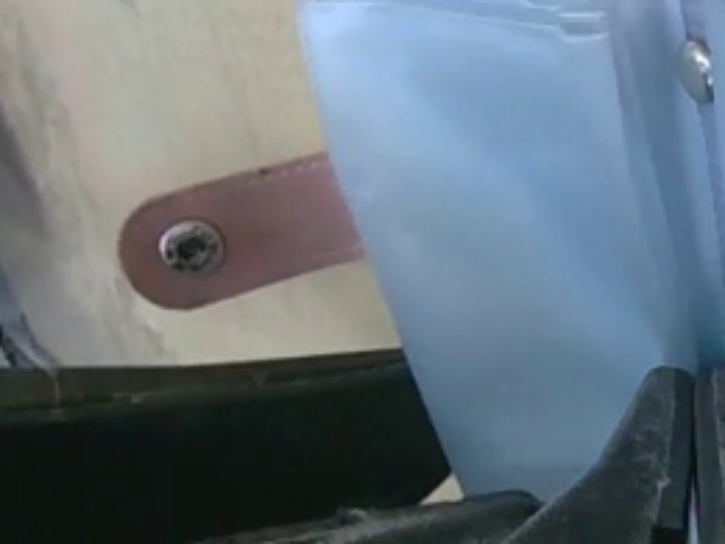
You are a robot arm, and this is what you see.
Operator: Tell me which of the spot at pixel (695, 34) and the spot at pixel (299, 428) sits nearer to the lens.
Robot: The spot at pixel (695, 34)
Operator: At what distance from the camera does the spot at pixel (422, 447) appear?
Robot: Roughly 180 mm
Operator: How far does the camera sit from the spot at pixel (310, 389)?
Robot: Roughly 176 mm
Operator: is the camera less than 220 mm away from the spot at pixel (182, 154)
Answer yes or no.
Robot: No
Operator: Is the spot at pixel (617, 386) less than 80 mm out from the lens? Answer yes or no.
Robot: No
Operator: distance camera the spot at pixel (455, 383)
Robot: Roughly 166 mm
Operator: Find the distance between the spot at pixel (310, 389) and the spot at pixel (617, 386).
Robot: Roughly 48 mm
